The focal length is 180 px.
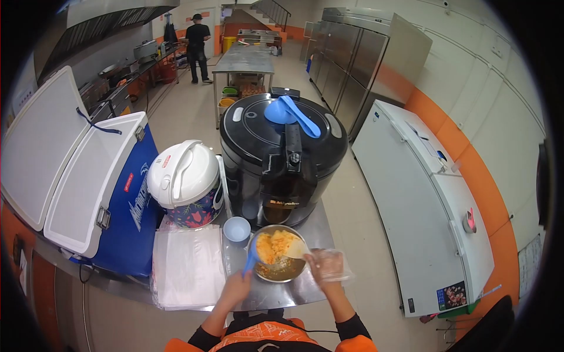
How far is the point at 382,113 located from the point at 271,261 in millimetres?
1847

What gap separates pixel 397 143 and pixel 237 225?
61.46 inches

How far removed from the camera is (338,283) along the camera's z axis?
1.155ft

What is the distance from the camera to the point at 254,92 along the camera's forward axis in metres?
2.009

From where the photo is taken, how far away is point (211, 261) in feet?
1.805

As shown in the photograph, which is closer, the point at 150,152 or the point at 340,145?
the point at 340,145

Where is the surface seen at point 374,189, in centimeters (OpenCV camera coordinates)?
(106.6, 5.9, 173.6)

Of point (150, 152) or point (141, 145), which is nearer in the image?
point (141, 145)

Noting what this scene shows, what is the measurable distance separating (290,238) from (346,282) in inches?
47.02

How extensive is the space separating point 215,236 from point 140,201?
29.4cm

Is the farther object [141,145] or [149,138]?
[149,138]

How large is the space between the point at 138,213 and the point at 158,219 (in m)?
0.155

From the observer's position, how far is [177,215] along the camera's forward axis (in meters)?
0.505

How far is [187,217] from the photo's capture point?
518 mm

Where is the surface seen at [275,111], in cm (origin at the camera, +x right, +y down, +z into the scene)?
(0.0, -20.5, 48.2)

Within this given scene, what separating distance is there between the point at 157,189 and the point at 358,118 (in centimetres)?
222.2

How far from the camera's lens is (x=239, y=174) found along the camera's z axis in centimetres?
50.6

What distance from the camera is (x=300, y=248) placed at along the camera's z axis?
46.0 centimetres

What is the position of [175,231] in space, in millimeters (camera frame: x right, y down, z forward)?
(-381, 181, 594)

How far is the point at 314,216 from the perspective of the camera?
76.4 cm

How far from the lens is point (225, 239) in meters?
0.627
